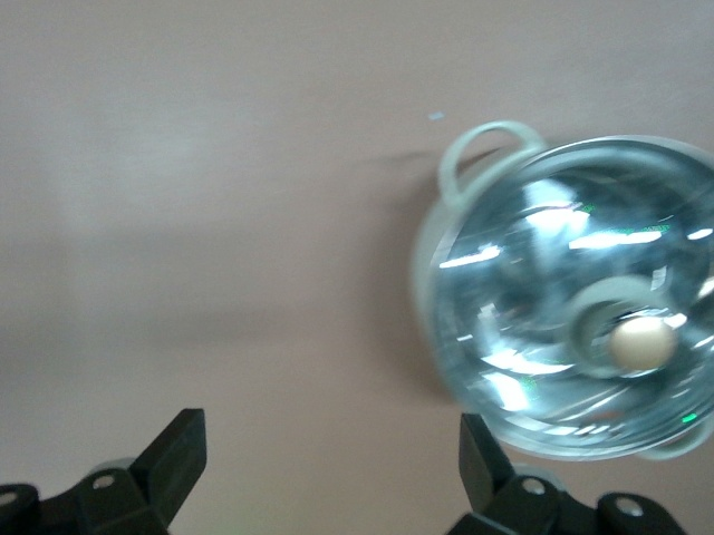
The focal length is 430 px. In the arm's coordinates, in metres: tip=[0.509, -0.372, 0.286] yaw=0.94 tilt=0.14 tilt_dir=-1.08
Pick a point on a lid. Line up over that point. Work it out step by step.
Lid: pixel (571, 334)
Where the gripper would land: (367, 273)
Gap right in the picture: about 0.150 m
Gap up in the picture: about -0.014 m
Picture right, in the arm's axes = (cos(yaw), sin(yaw)) = (cos(0.94), sin(0.94)) = (0.590, 0.808)
Picture up, in the arm's axes = (-sin(yaw), cos(yaw)) = (-0.808, 0.590)
Move = gap right * picture right + gap up * picture up = 0.150 * (0.590, 0.808) + (-0.014) * (-0.808, 0.590) = (0.100, 0.113) m
New position = tip + move = (0.509, -0.372) + (0.100, 0.113) = (0.609, -0.259) m
Distance to move = sqrt(0.100^2 + 0.113^2) = 0.151 m
Lined up before moving (within 0.02 m)? 0.151 >= 0.02, so no
